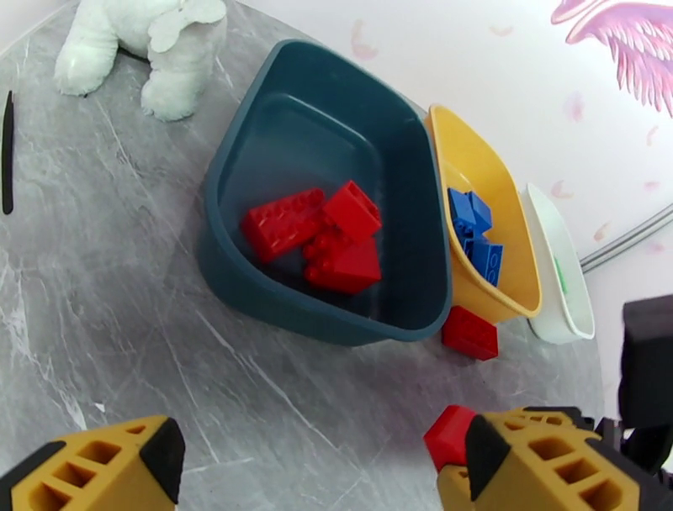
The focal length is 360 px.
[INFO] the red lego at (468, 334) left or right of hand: right
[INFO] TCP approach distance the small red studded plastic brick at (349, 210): 136 mm
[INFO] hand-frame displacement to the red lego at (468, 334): 122 mm right, 102 mm down and 168 mm forward
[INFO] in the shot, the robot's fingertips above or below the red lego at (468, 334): below
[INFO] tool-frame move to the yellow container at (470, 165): 189 mm right, 3 mm up and 376 mm forward
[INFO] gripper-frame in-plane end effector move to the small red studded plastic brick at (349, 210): 12 mm right and 18 mm up
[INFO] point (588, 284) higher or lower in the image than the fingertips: higher
